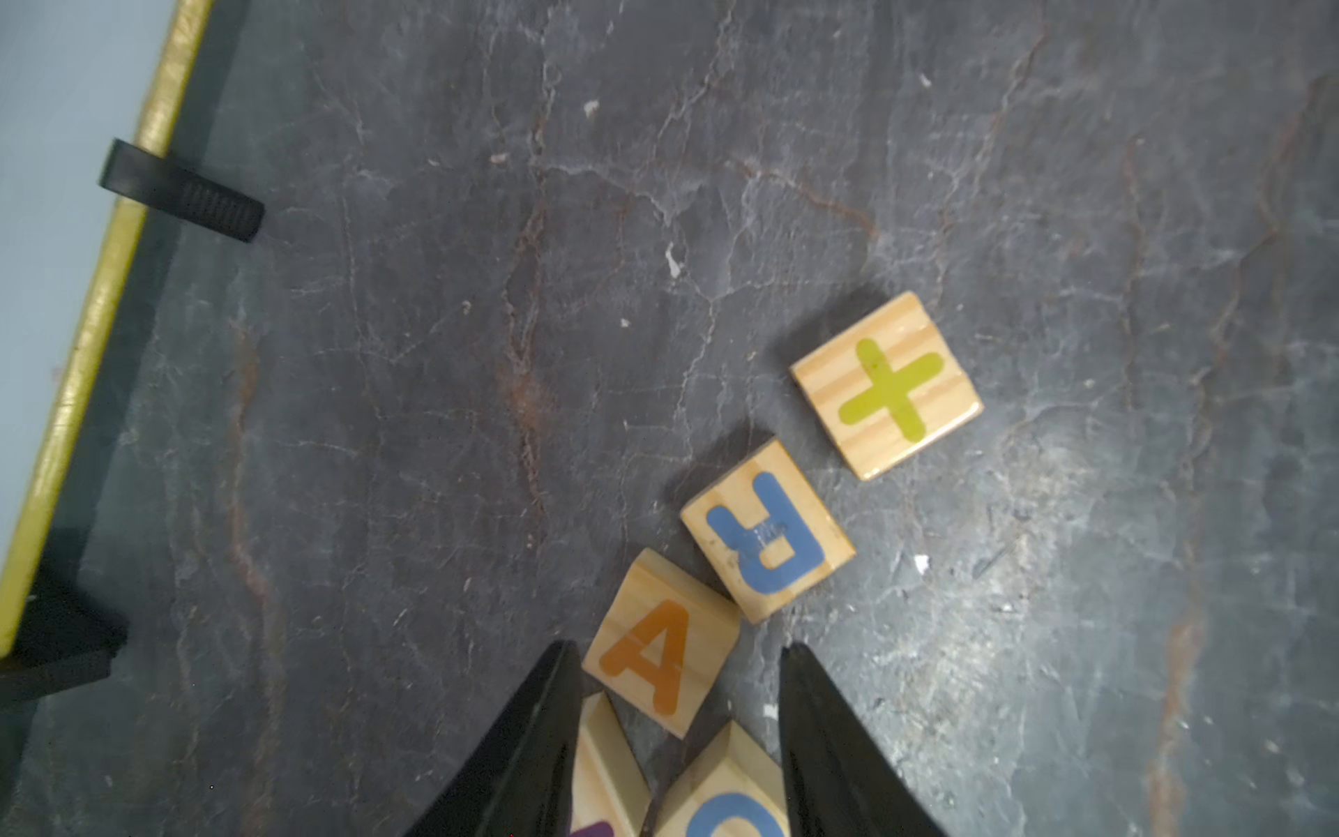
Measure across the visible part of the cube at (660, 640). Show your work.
Real size ~ 3.0 cm
Edge pixels: (608, 612), (718, 673)
Size in pixels = sqrt((718 - 608)**2 + (673 - 612)**2) = 126 px
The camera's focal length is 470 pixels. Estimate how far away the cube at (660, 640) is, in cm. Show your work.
Distance from the camera = focal length * real size / size in pixels = 470 * 3.0 / 126 = 11.2 cm
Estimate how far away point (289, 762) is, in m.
0.153
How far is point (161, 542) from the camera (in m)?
0.162
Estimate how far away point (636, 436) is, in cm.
12.9
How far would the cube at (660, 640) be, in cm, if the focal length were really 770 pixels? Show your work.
Distance from the camera = focal length * real size / size in pixels = 770 * 3.0 / 126 = 18.3 cm
